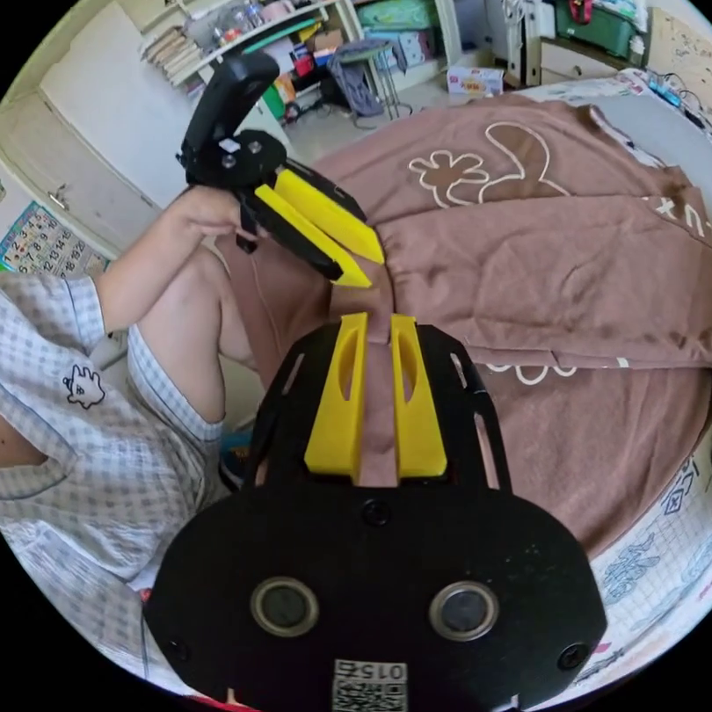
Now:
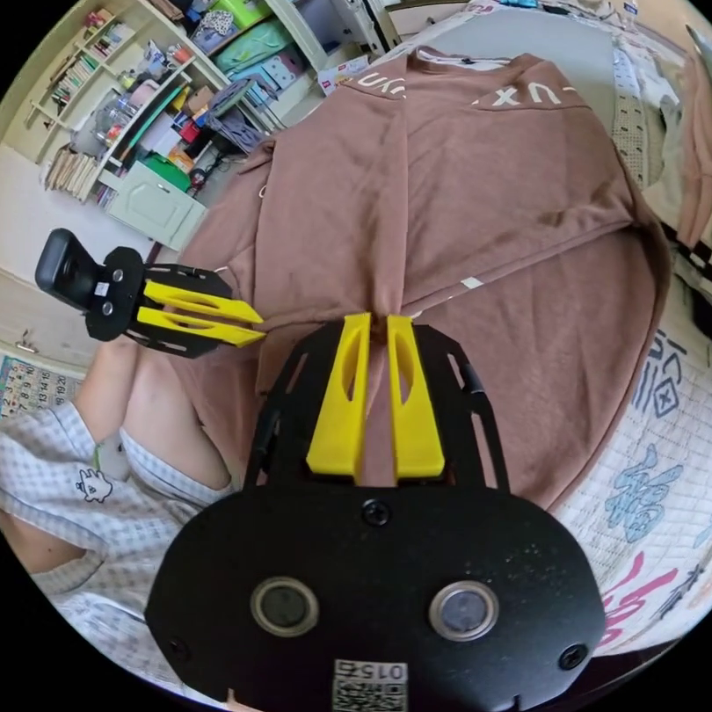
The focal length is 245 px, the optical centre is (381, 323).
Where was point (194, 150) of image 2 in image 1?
[300, 85]
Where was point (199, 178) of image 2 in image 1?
[293, 113]
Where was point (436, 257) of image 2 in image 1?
[598, 330]
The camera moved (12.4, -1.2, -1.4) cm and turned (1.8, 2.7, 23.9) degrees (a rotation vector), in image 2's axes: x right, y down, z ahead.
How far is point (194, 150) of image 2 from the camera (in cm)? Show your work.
Match in image 1: (300, 85)
Lens distortion: too large to triangulate
Estimated depth ≈ 140.7 cm
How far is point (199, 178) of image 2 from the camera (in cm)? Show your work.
Match in image 1: (293, 113)
Lens distortion: too large to triangulate
Estimated depth ≈ 165.1 cm
